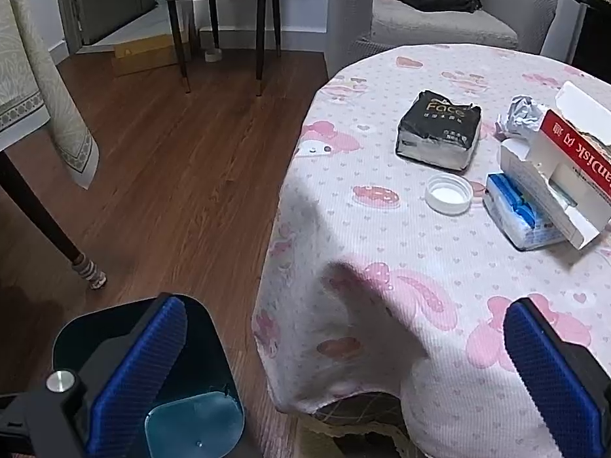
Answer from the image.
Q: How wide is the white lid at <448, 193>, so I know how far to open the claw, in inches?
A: 1.2 in
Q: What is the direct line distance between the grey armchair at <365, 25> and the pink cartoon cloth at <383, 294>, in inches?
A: 40.3 in
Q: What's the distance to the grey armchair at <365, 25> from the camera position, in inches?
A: 42.7 in
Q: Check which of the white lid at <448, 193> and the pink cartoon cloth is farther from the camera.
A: the white lid
